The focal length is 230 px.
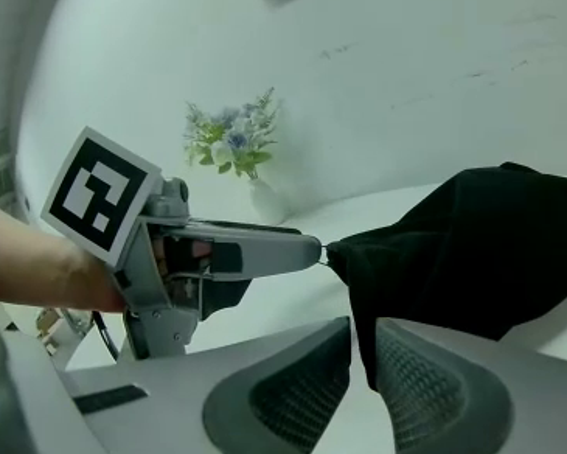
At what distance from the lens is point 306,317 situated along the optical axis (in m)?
0.270

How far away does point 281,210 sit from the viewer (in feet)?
2.062

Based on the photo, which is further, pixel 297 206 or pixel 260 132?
pixel 297 206

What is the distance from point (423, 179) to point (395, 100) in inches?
7.35

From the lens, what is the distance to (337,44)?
0.396 metres

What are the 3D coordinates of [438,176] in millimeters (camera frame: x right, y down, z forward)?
(333, -108, 428)

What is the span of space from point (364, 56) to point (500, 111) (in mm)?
310

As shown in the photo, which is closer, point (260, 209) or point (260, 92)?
point (260, 92)

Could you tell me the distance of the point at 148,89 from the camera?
0.665 meters

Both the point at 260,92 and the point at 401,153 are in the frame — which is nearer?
the point at 401,153

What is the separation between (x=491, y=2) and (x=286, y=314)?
65.6 cm

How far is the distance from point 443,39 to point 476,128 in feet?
0.642

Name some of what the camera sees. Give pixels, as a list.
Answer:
- bag (510, 238)

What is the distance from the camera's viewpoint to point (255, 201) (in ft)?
1.996

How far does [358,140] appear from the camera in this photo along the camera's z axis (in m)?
0.476

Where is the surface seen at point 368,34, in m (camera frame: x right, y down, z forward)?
(0.147, -0.384, 0.359)

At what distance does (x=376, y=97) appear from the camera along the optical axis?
1.357 ft

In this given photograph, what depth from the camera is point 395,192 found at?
0.460 metres
